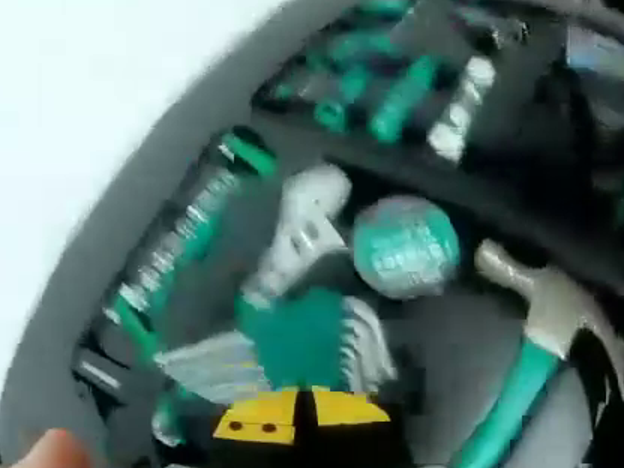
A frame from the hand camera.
- the round green tape measure - width (mm): 57
- closer: the hammer or the round green tape measure: hammer
- farther one between the open toolbox and the adjustable wrench: open toolbox
